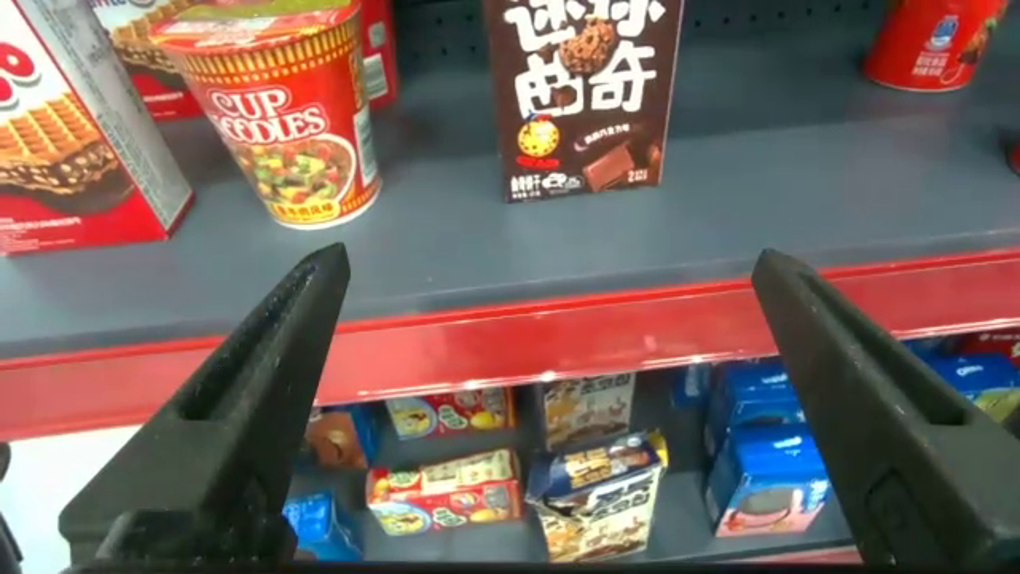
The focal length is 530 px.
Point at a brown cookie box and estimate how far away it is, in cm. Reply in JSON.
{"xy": [582, 53], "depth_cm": 24.8}
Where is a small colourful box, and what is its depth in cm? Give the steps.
Location: (451, 413)
Opposite edges: (392, 419), (513, 406)
Size in the image = sqrt((513 - 392)**2 + (419 - 406)**2) = 122 px
Actual size ~ 13.9 cm
Distance = focal length * actual size / size in the image = 530 * 13.9 / 122 = 60.4 cm
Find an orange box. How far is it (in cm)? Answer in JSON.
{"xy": [462, 491], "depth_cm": 51.8}
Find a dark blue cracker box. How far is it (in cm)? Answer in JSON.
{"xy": [767, 493], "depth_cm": 49.1}
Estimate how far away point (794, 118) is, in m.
0.360
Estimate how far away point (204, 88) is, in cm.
23.6
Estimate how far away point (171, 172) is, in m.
0.305
